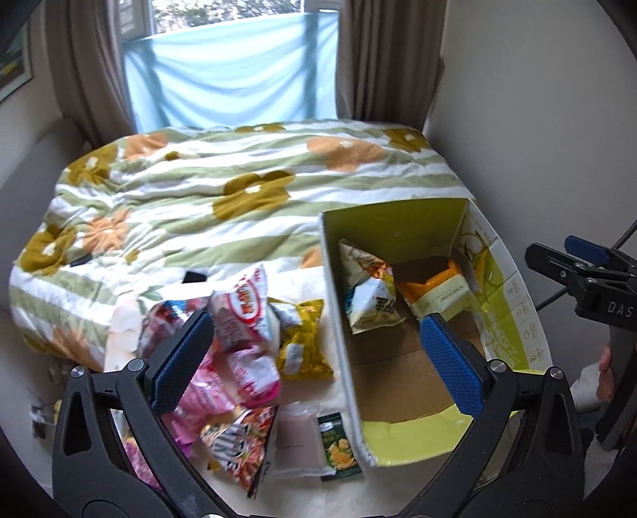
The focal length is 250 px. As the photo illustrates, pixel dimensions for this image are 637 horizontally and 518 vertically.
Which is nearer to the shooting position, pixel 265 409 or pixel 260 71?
pixel 265 409

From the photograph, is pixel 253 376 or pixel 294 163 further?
pixel 294 163

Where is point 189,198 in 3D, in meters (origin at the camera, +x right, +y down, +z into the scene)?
(-0.465, -0.166, 0.791)

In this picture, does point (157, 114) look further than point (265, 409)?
Yes

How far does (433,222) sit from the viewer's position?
0.364 metres

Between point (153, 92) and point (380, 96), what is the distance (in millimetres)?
1334

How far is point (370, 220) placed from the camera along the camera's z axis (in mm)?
342

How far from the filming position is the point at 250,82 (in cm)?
113.0

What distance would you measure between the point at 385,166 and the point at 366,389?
0.812 meters

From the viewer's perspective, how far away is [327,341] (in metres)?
0.334

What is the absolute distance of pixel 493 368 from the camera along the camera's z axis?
6.2 cm

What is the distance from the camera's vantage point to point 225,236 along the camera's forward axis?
2.235ft

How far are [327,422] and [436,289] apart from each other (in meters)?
0.235

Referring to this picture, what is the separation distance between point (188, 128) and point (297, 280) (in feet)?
3.833

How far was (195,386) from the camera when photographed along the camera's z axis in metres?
0.226

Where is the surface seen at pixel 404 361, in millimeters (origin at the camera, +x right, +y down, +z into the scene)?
(122, 166, 305)

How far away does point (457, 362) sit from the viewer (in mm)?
74
